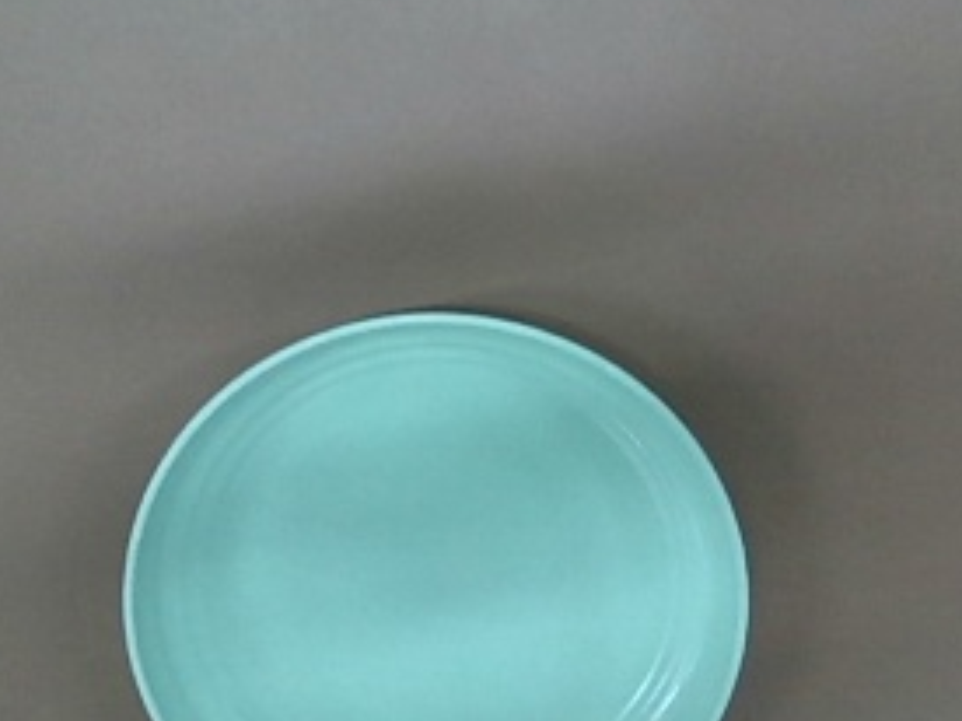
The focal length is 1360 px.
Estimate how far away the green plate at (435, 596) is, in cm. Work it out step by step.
Actual span ≈ 19.7 cm
Opposite edges: (127, 598), (746, 598)
Span in pixels = 746 − 127 = 619 px
Depth = focal length × actual span / span in pixels = 1360 × 19.7 / 619 = 43.3 cm
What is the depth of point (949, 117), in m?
0.422
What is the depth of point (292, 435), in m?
0.433
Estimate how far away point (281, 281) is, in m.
0.430
